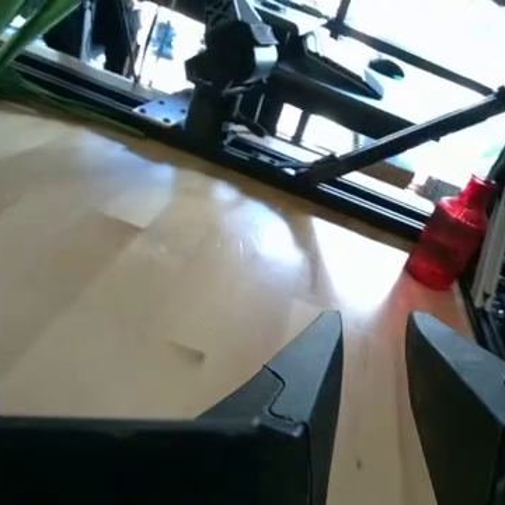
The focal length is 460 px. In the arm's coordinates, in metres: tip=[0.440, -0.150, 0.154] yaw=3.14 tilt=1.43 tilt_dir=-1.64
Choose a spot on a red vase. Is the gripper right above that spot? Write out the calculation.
Red vase: at (446, 247)
Where the gripper would land: below the image
Error right in the image ≈ 0.173 m
Error up in the image ≈ 0.343 m
Image right, in the arm's axes = (cos(yaw), sin(yaw)) = (cos(3.14), sin(3.14)) = (-1.000, 0.002)
Image up, in the arm's axes = (-sin(yaw), cos(yaw)) = (-0.002, -1.000)
Move = error right · image right + error up · image up = 0.173 · (-1.000, 0.002) + 0.343 · (-0.002, -1.000) = (-0.174, -0.343) m
New position = tip + move = (0.440, -0.150) + (-0.174, -0.343) = (0.266, -0.493) m
Distance to move = √((-0.174)² + (-0.343)²) = 0.385 m
Lined up (within 0.02 m)? 0.385 ≥ 0.02, so no
